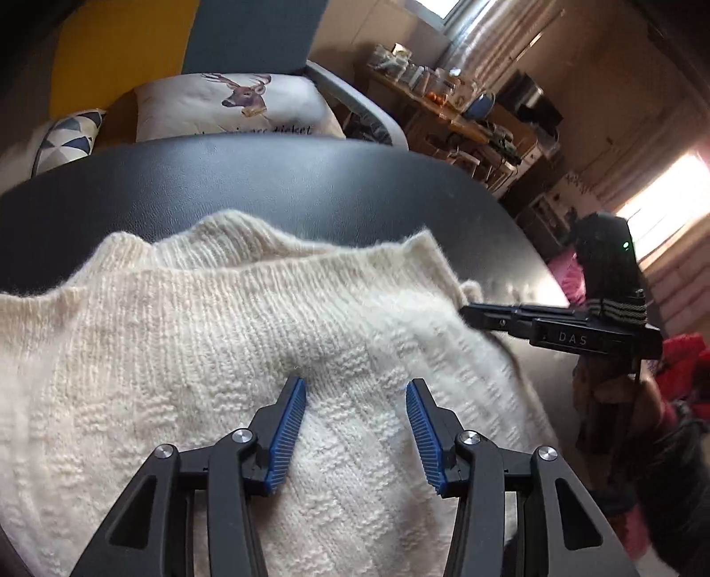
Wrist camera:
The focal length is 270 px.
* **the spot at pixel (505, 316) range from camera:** 19.1 cm
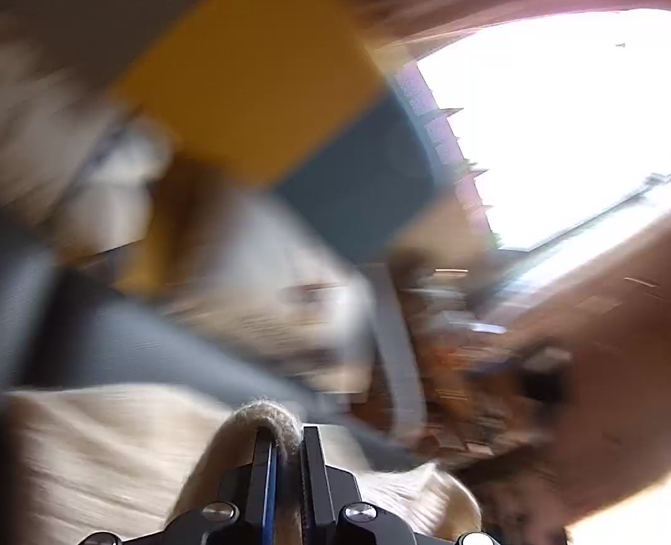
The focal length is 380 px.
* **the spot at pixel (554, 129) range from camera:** 120.9 cm
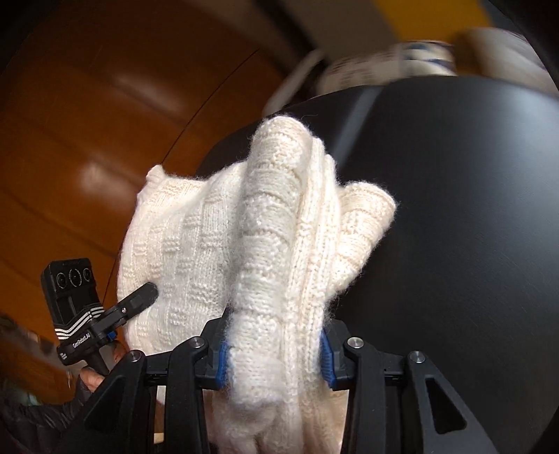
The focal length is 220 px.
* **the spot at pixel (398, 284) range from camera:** 18.0 cm
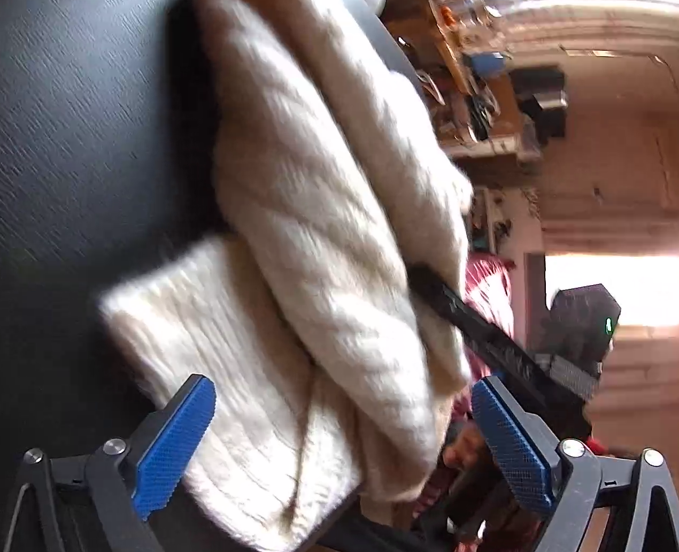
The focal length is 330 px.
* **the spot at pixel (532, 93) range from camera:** 169.4 cm
